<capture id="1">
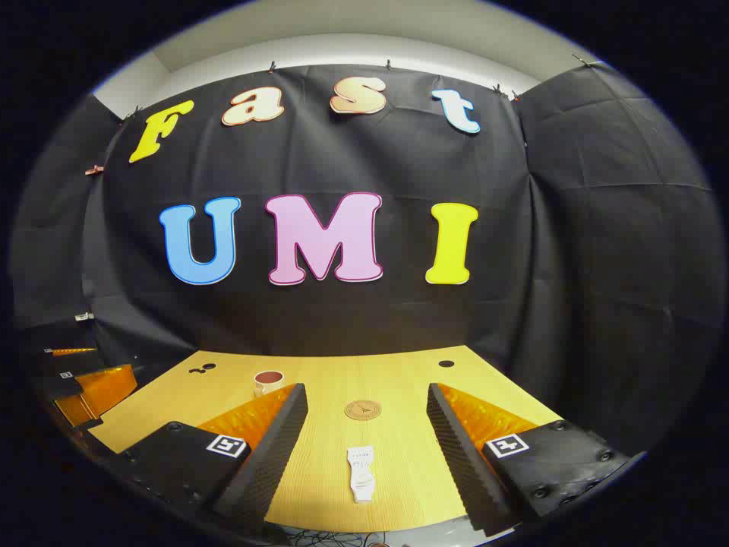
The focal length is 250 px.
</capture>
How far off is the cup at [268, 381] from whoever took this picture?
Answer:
511 millimeters.
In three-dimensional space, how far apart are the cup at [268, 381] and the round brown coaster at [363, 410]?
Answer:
244 millimeters.
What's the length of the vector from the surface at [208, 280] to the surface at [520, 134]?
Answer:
1385 millimeters.
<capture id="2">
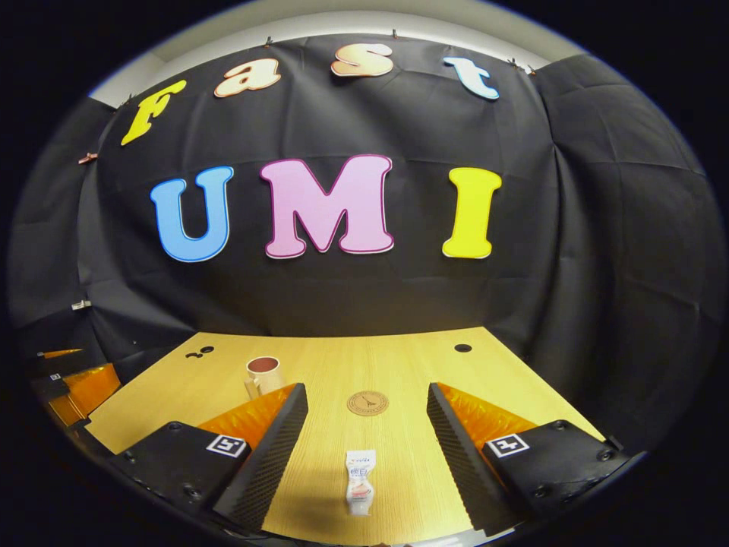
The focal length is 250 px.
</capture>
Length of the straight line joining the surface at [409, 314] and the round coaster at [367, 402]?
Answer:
368 millimeters.
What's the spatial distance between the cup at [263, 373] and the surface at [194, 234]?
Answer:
510 millimeters.
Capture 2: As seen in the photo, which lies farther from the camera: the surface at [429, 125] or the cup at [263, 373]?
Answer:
The surface at [429, 125].
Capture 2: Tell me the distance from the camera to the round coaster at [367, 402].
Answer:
457 millimeters.
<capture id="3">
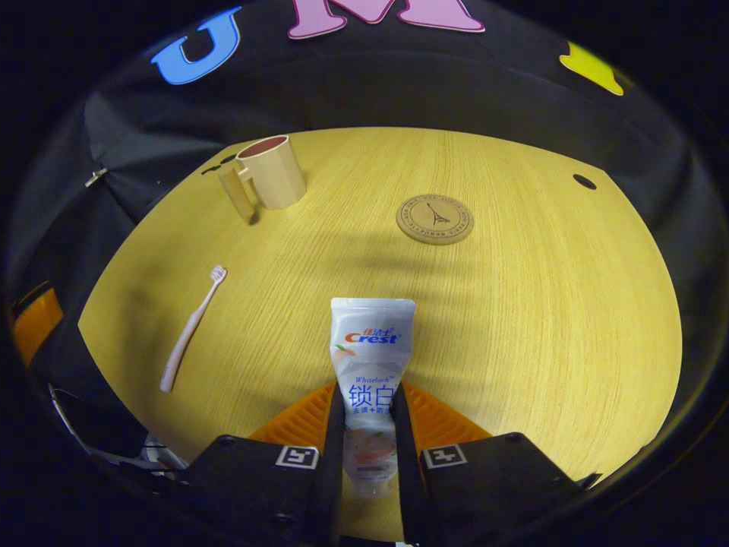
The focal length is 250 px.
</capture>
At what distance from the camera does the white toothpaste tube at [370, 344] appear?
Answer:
127 millimeters.
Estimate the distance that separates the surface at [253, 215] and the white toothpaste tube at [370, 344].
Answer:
302 millimeters.
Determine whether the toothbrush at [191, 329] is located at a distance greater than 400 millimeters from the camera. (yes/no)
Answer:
No.
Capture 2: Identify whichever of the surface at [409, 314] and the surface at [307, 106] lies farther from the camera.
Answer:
The surface at [409, 314].
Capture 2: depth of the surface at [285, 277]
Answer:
691 millimeters.
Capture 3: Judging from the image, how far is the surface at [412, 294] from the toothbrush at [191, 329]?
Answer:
248 millimeters.
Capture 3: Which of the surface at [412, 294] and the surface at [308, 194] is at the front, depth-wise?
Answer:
The surface at [412, 294].
